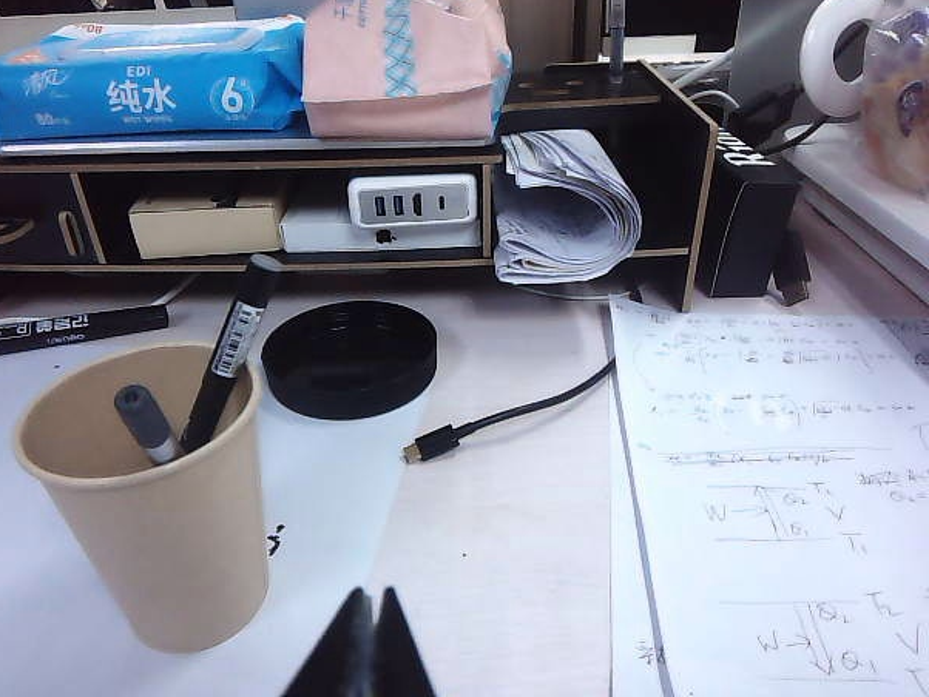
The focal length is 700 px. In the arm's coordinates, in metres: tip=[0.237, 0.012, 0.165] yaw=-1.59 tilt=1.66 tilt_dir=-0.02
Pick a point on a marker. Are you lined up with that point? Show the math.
Marker: at (258, 281)
Going straight down, the gripper lands: below the image
Error right in the image ≈ -0.053 m
Error up in the image ≈ 0.135 m
Image right, in the arm's axes = (cos(yaw), sin(yaw)) = (cos(-1.59), sin(-1.59)) = (-0.019, -1.000)
Image up, in the arm's axes = (-sin(yaw), cos(yaw)) = (1.000, -0.019)
Move = error right · image right + error up · image up = -0.053 · (-0.019, -1.000) + 0.135 · (1.000, -0.019) = (0.136, 0.050) m
New position = tip + move = (0.237, 0.012) + (0.136, 0.050) = (0.373, 0.062) m
Distance to move = √(0.136² + 0.050²) = 0.145 m
Lined up (within 0.02 m)? 0.145 ≥ 0.02, so no
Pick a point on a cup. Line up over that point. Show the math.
Cup: at (168, 534)
Going straight down, the gripper lands: below the image
Error right in the image ≈ -0.079 m
Error up in the image ≈ 0.091 m
Image right, in the arm's axes = (cos(yaw), sin(yaw)) = (cos(-1.59), sin(-1.59)) = (-0.019, -1.000)
Image up, in the arm's axes = (-sin(yaw), cos(yaw)) = (1.000, -0.019)
Move = error right · image right + error up · image up = -0.079 · (-0.019, -1.000) + 0.091 · (1.000, -0.019) = (0.093, 0.077) m
New position = tip + move = (0.237, 0.012) + (0.093, 0.077) = (0.330, 0.089) m
Distance to move = √(0.093² + 0.077²) = 0.121 m
Lined up already (within 0.02 m)? 0.121 ≥ 0.02, so no
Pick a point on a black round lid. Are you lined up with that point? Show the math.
Black round lid: at (351, 358)
Going straight down, the gripper lands: below the image
Error right in the image ≈ -0.056 m
Error up in the image ≈ 0.285 m
Image right, in the arm's axes = (cos(yaw), sin(yaw)) = (cos(-1.59), sin(-1.59)) = (-0.019, -1.000)
Image up, in the arm's axes = (-sin(yaw), cos(yaw)) = (1.000, -0.019)
Move = error right · image right + error up · image up = -0.056 · (-0.019, -1.000) + 0.285 · (1.000, -0.019) = (0.286, 0.051) m
New position = tip + move = (0.237, 0.012) + (0.286, 0.051) = (0.523, 0.063) m
Distance to move = √(0.286² + 0.051²) = 0.291 m
Lined up (within 0.02 m)? 0.291 ≥ 0.02, so no
